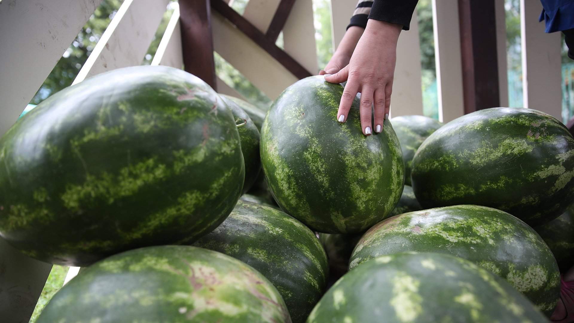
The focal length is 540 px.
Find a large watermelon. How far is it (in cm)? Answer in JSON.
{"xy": [168, 290], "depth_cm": 69.0}
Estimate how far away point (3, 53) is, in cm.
86.4
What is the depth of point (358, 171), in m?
0.98
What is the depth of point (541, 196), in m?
1.03
